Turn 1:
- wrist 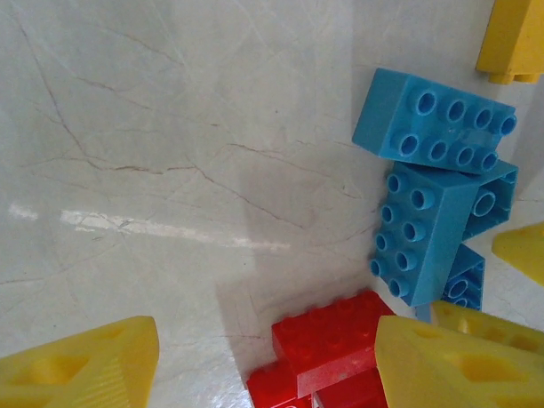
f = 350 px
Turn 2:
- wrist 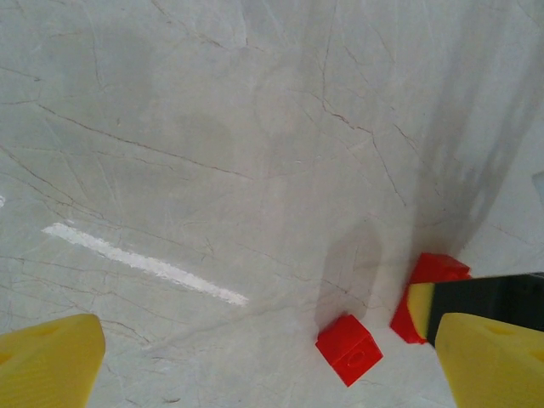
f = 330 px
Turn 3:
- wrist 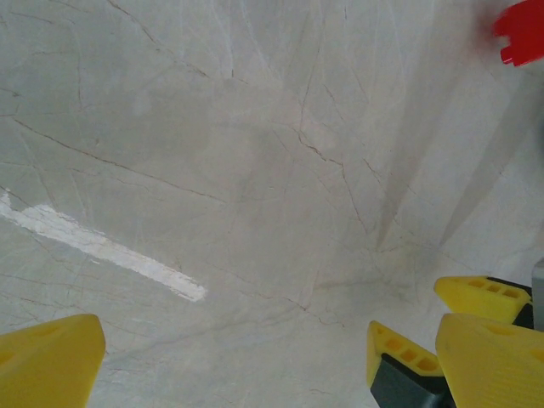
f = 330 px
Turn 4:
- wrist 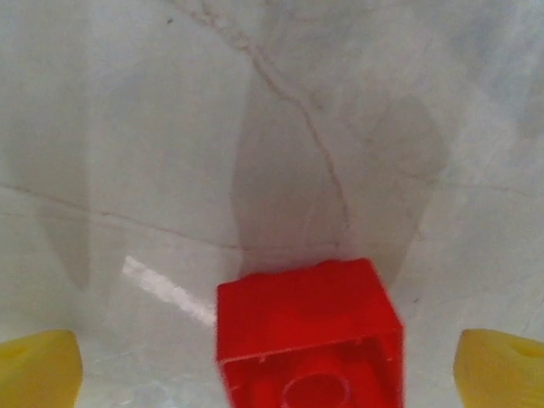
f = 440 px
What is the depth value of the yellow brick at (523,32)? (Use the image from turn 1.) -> around 5.4in
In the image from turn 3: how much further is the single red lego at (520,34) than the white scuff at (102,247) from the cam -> around 1.6in
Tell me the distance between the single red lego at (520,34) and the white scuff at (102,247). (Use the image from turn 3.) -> around 9.8in
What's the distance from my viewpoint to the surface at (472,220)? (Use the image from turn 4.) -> around 3.7in
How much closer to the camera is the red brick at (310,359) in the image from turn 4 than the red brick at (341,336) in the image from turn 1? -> 3.5in
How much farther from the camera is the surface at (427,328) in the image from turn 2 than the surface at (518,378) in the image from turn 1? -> 5.4in
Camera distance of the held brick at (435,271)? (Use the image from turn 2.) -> around 8.7in
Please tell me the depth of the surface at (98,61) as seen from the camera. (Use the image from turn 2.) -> around 4.7in
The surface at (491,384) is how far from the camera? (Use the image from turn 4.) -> around 3.2in
